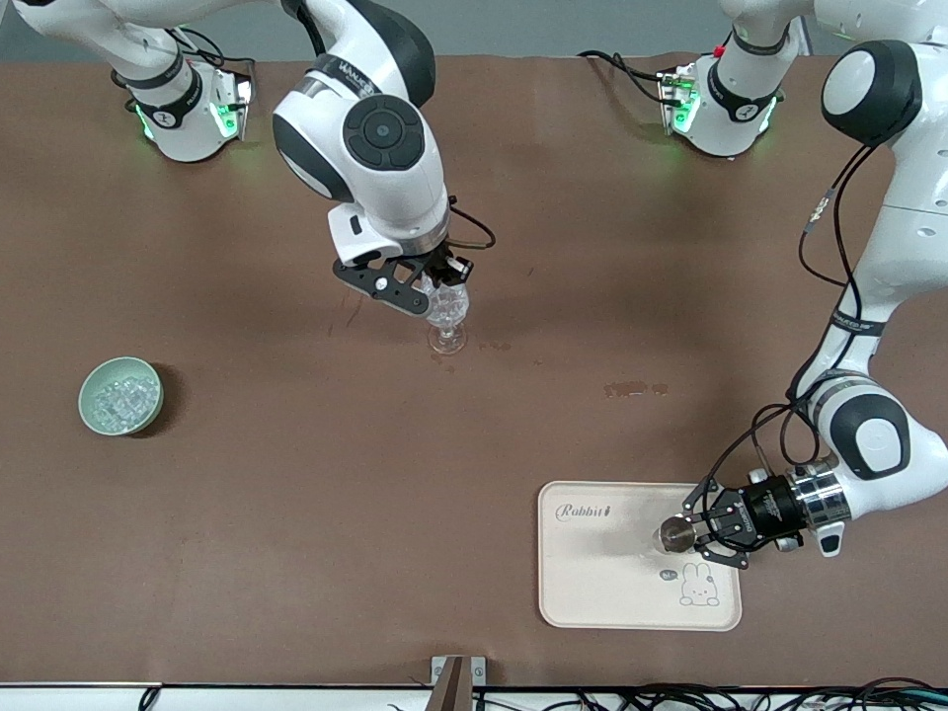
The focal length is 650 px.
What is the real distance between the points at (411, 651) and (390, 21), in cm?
83.8
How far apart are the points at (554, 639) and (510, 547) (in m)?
0.15
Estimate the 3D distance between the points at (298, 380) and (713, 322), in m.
0.74
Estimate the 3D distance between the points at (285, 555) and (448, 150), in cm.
80.5
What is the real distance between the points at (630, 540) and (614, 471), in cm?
11.0
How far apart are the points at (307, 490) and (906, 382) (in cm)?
102.6
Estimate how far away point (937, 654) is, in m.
0.96
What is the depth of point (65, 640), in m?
0.99
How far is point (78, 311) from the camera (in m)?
1.19
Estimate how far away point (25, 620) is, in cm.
100.3
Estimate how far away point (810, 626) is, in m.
0.98
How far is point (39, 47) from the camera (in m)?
2.49
